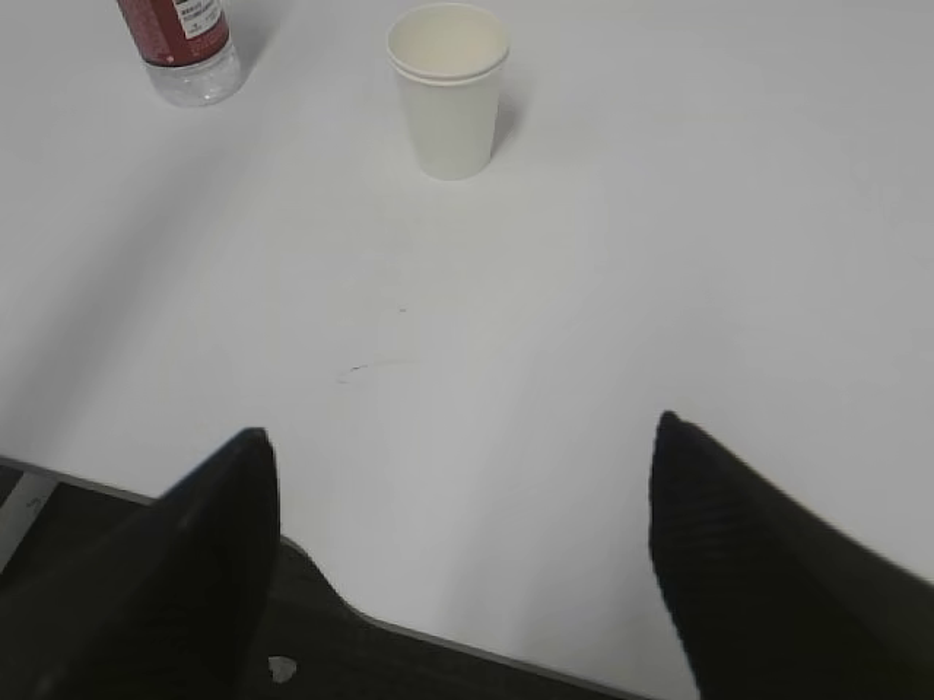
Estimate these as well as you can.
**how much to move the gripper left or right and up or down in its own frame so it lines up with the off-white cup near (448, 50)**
left: 0.002 metres / up: 0.042 metres

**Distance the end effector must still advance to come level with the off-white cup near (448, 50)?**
0.390 metres

